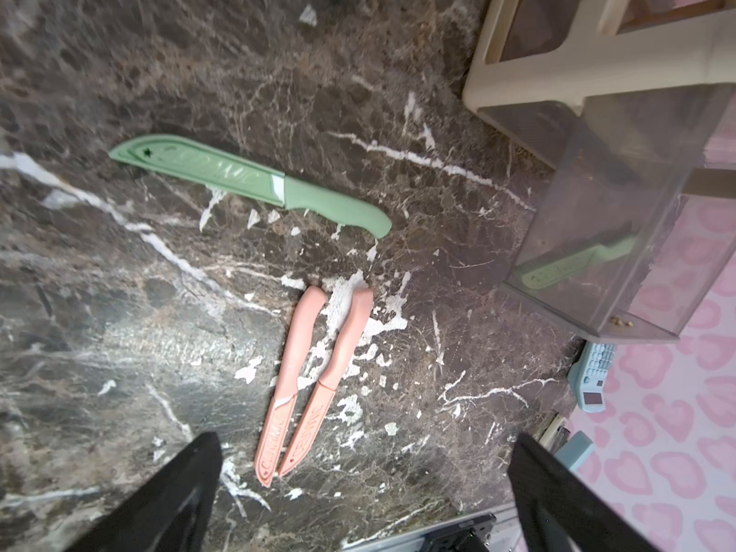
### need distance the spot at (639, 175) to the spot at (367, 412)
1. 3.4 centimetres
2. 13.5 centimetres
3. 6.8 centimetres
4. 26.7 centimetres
4

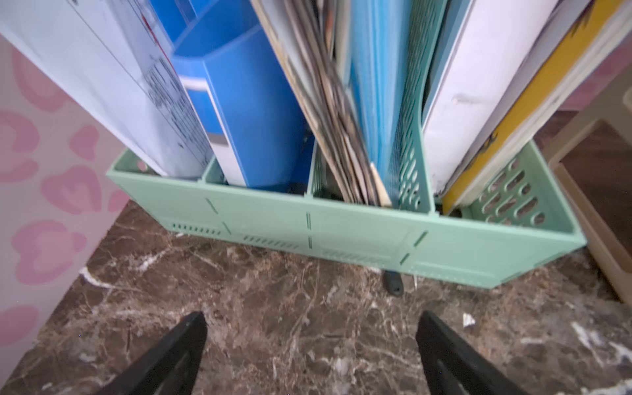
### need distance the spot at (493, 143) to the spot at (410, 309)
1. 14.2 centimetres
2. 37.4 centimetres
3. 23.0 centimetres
1

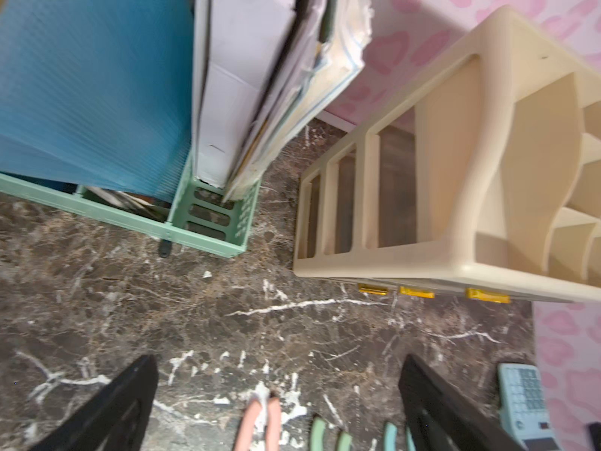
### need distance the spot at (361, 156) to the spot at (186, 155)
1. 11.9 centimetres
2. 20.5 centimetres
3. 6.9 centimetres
2

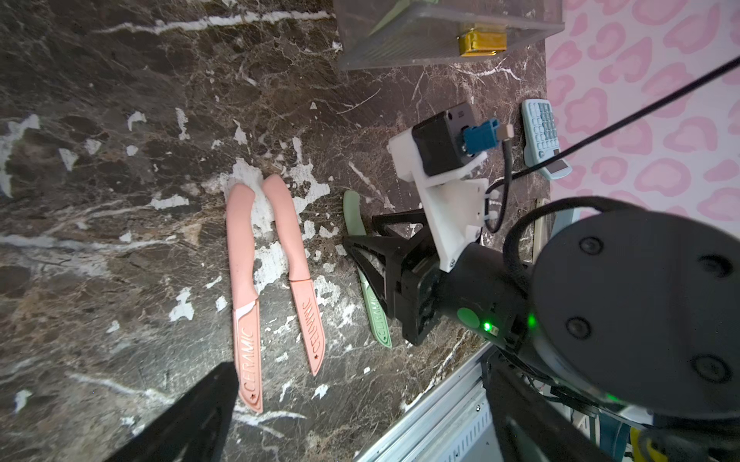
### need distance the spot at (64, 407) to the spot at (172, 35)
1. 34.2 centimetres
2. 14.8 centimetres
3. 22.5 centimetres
3

